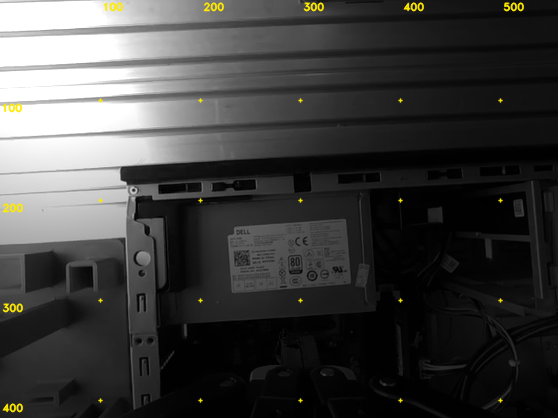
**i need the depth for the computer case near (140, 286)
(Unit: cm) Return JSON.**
{"estimate_cm": 20.6}

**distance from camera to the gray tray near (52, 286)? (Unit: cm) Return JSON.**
{"estimate_cm": 36.7}

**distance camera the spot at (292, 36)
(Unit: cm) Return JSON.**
{"estimate_cm": 38.9}

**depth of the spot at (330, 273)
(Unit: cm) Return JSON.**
{"estimate_cm": 22.4}

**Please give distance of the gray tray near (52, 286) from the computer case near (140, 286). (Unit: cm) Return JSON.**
{"estimate_cm": 23.0}

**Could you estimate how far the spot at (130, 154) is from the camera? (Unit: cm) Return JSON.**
{"estimate_cm": 38.1}

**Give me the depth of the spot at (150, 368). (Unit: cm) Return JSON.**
{"estimate_cm": 20.4}

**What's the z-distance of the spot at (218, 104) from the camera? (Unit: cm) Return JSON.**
{"estimate_cm": 38.5}

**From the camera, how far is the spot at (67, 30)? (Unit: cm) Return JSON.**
{"estimate_cm": 38.3}

